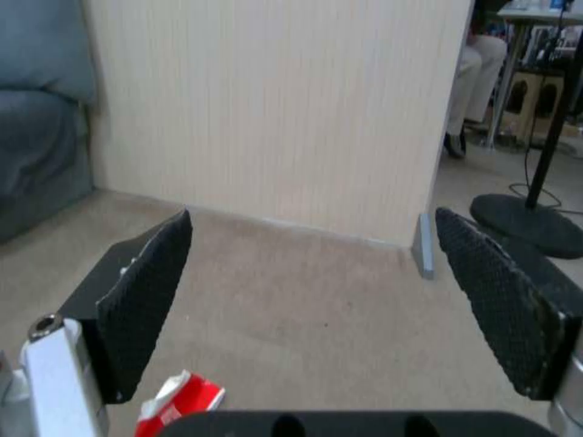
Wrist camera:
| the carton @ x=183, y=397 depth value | 511 millimeters |
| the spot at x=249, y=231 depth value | 1014 millimeters |
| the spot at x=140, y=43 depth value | 955 millimeters |
